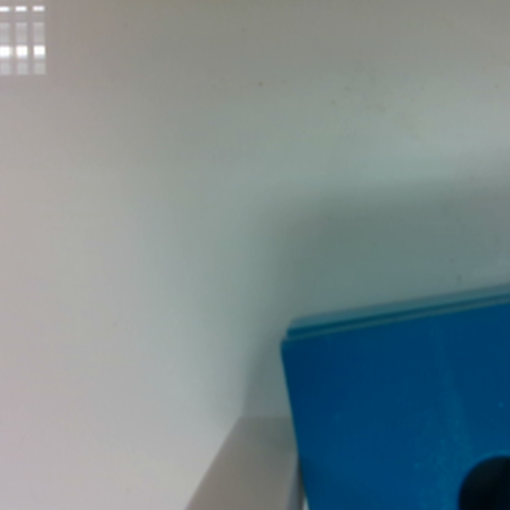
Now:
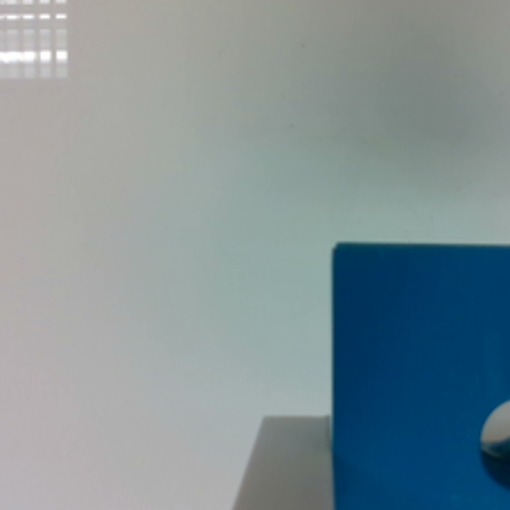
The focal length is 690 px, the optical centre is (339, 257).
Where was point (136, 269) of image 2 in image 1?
[2, 329]
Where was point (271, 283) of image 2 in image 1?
[234, 349]
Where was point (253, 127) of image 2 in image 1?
[201, 85]
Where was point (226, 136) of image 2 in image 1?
[155, 101]
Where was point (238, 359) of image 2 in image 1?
[177, 480]
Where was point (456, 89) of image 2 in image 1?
out of view
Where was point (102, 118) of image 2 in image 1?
out of view
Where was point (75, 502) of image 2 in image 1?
out of view
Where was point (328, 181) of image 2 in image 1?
[329, 177]
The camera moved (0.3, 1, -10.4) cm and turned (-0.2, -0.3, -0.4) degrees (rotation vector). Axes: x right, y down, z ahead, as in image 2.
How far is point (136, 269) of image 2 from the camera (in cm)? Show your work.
In image 1: (2, 329)
Lens distortion: small
Without the rotation = (2, 329) rotated by (0.2, 0.3, 0.4) degrees = (6, 324)
Disparity in x = 6 - 136 = -130 px
Pixels from centre = 6 - 339 = -333 px
Depth = (focal length * move right - pixels from centre * move ahead) / disparity = (690 * 0.3 - (-333) * (-10.4)) / (-130) = (207 - 3463.2) / (-130) = -3256.2 / (-130) = 25.0 cm
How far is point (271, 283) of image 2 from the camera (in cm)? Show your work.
In image 1: (234, 349)
Lens distortion: small
Without the rotation = (234, 349) rotated by (0.2, 0.3, 0.4) degrees = (237, 346)
Disparity in y = 346 - 283 = 63 px
Pixels from centre = 346 - 257 = 89 px
Depth = (focal length * move down - pixels from centre * move ahead) / disparity = (690 * 1 - 89 * (-10.4)) / 63 = (690 - (-925.6)) / 63 = 1615.6 / 63 = 25.6 cm
